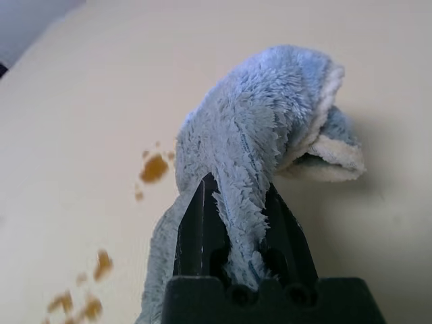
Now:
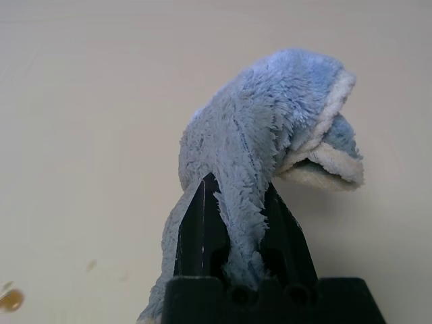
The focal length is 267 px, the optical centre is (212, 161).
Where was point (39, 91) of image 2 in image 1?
[91, 118]
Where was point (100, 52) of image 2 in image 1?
[136, 71]
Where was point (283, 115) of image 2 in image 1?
moved
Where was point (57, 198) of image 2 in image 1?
[111, 201]
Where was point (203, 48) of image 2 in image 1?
[226, 35]
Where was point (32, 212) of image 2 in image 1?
[92, 218]
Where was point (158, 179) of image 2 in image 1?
hidden
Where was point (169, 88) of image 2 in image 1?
[199, 79]
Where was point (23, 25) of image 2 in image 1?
[77, 73]
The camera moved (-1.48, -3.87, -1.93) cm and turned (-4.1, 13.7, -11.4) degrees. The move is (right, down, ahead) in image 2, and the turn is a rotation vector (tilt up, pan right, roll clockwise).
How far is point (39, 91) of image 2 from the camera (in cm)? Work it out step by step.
In image 1: (91, 118)
Lens distortion: small
With the camera's turn undone = (91, 118) rotated by (4.1, -13.7, 11.4) degrees = (16, 56)
Parallax in y = 56 − 91 = -35 px
Pixels from centre = 56 − 161 = -105 px
Depth = (focal length × move down − pixels from centre × move ahead) / parallax = (267 × (-3.87) − (-105) × (-1.93)) / (-35) = (-1033.29 − 202.65) / (-35) = -1235.94 / (-35) = 35.3 cm
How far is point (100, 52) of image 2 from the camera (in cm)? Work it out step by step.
In image 1: (136, 71)
Lens distortion: small
With the camera's turn undone = (136, 71) rotated by (4.1, -13.7, 11.4) degrees = (82, 17)
Parallax in y = 17 − 52 = -35 px
Pixels from centre = 17 − 161 = -144 px
Depth = (focal length × move down − pixels from centre × move ahead) / parallax = (267 × (-3.87) − (-144) × (-1.93)) / (-35) = (-1033.29 − 277.92) / (-35) = -1311.21 / (-35) = 37.5 cm
